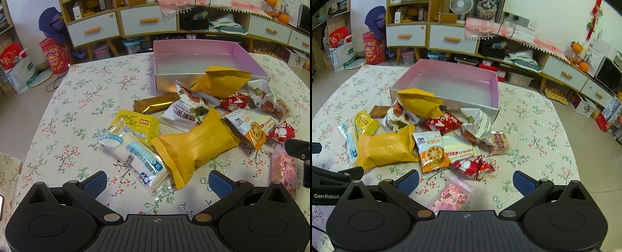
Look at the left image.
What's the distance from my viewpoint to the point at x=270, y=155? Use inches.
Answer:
About 7.8 inches.
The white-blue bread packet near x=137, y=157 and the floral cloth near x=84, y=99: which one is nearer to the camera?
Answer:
It looks like the white-blue bread packet is nearer.
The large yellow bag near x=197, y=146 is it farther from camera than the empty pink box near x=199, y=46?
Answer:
No
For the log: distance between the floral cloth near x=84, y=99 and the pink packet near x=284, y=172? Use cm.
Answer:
My estimate is 40.9 centimetres.
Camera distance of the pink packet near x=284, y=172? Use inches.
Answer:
Approximately 6.0 inches.
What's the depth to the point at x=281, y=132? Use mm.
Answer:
The camera is 188 millimetres from the point at x=281, y=132.
